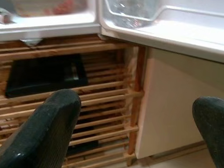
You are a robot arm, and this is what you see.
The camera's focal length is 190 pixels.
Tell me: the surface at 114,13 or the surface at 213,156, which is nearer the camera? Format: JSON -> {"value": "surface at 213,156"}
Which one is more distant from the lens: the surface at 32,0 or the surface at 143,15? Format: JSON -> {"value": "surface at 32,0"}
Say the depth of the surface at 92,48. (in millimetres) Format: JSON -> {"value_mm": 526}
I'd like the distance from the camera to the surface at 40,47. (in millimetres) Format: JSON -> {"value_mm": 511}
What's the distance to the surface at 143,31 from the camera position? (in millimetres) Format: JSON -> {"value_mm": 358}
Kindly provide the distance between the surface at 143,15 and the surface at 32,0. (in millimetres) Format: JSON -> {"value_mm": 343}
